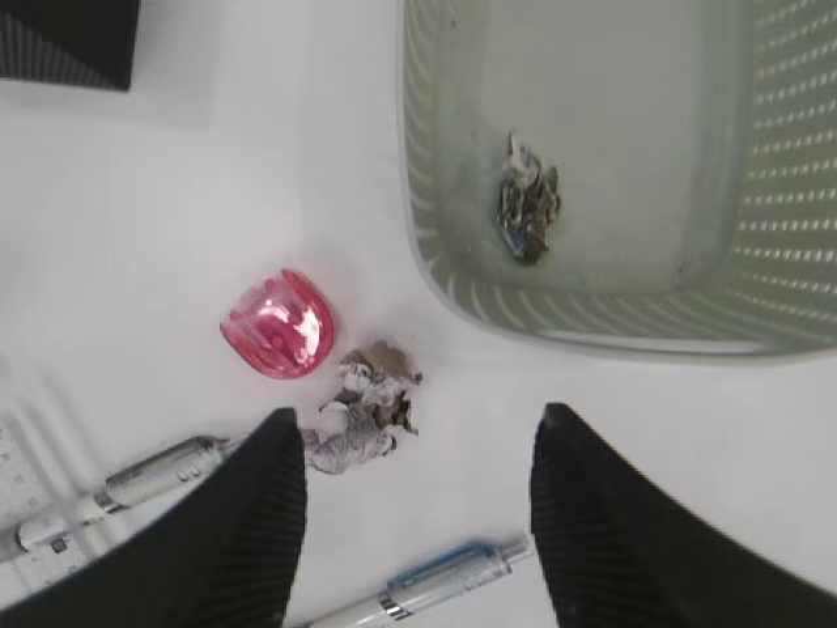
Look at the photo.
Q: Tell me the sideways distance I'd have to cover to line up with the pink pencil sharpener. Roughly is fine. Tell me briefly.
A: From here, 2 inches to the left.
Q: can u tell if the basket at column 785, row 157 is left or right of gripper
Tell me briefly.
A: The answer is right.
Q: Would a 2 inches advance of the TCP along its approach vector fall short of the blue-grip pen?
A: yes
Q: Would moving the gripper 3.4 inches in its pointing direction leave it still before the basket?
A: yes
